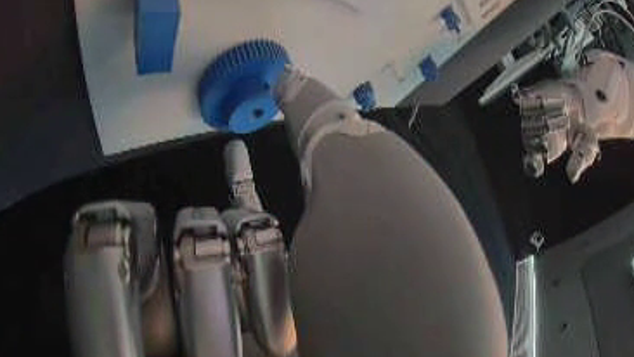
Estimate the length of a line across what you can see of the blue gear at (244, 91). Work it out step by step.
Real span ≈ 4.5 cm
Edges: (244, 44), (244, 132)
Span in the image = 132 - 44 = 88 px
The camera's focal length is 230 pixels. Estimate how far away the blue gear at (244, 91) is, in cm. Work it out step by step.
Distance = focal length · real span / span in the image = 230 · 4.5 / 88 = 11.8 cm
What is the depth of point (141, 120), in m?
0.113
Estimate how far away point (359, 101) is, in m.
0.239
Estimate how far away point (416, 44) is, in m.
0.207
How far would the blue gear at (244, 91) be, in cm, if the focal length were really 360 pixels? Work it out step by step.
Distance = focal length · real span / span in the image = 360 · 4.5 / 88 = 18.4 cm
